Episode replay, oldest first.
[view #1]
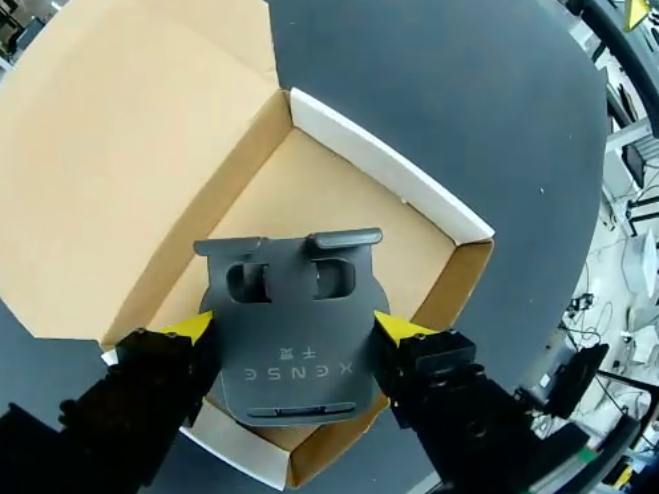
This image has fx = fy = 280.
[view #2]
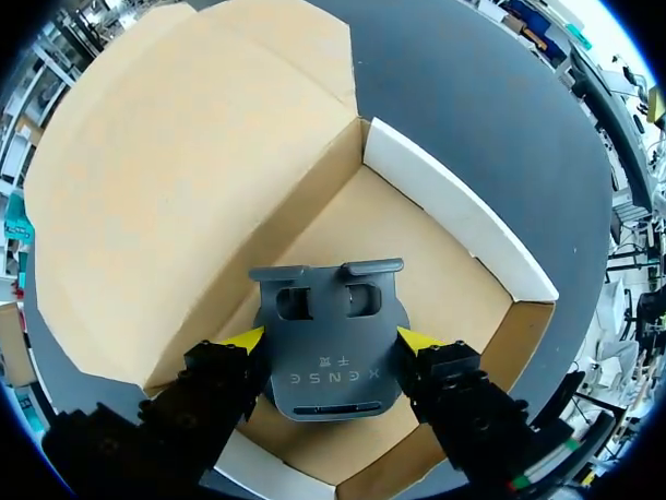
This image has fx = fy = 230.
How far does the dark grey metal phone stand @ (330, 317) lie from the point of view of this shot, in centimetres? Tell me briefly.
I'd estimate 8.7 centimeters.
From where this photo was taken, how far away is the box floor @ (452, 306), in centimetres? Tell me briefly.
The box floor @ (452, 306) sits about 11.7 centimeters away.
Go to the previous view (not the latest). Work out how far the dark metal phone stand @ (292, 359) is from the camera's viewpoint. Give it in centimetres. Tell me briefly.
It's 9.1 centimeters away.
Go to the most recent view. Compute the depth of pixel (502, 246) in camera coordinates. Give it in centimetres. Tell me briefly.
It's roughly 8.9 centimeters from the lens.
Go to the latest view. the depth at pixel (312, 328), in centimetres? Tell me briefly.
The depth is 8.7 centimeters.
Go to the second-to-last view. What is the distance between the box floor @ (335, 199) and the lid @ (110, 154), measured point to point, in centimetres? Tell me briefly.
Looks like 13.1 centimeters.
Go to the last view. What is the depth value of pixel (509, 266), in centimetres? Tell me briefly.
The depth is 9.5 centimeters.
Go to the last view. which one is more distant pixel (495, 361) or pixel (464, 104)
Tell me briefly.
That's pixel (464, 104).
